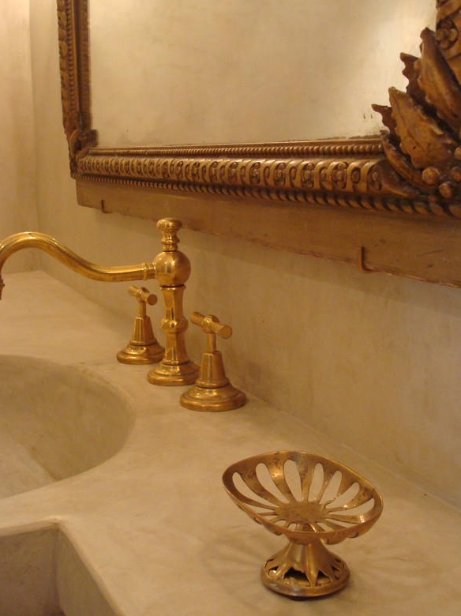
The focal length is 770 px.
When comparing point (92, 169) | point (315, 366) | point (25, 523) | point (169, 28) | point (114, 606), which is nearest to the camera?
point (114, 606)

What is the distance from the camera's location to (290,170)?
68cm

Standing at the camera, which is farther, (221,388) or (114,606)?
(221,388)

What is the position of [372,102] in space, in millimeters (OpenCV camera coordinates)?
(113, -163, 604)

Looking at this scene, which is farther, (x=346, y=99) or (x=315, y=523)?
(x=346, y=99)

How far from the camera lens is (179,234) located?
1041mm

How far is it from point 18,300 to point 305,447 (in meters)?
0.87

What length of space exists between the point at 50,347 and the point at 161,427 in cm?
39

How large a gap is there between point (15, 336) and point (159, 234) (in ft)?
0.94

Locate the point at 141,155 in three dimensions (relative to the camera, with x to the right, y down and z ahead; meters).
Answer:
(-0.12, -0.21, 1.04)

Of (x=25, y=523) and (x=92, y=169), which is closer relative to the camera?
(x=25, y=523)

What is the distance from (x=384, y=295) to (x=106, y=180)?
64 cm

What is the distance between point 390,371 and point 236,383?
0.98 ft

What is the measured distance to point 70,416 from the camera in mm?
1037

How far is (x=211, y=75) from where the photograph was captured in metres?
0.88

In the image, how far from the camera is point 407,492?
0.65 meters

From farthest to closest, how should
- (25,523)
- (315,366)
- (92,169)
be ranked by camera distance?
(92,169) > (315,366) > (25,523)

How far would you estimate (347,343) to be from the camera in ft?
2.37

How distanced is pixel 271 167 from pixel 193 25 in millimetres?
298

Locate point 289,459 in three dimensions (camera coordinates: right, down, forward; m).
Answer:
(0.04, 0.11, 0.58)

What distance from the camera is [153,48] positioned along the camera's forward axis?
3.37 ft

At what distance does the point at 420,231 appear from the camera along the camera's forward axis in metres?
0.57

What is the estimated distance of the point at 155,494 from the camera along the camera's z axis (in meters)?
0.66
